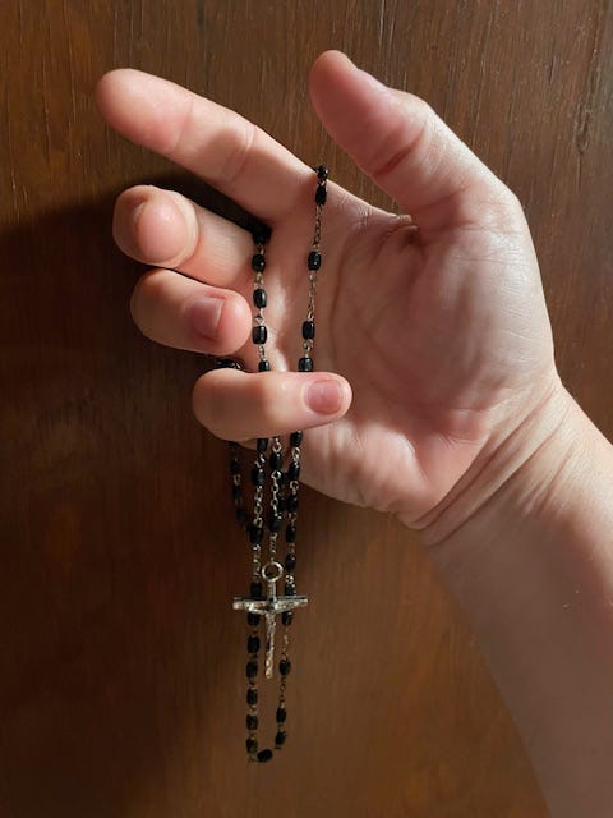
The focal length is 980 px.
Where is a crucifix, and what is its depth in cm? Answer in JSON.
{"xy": [270, 609], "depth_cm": 29.2}
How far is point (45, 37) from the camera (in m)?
0.26
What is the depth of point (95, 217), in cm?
27.6
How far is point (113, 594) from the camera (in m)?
0.32
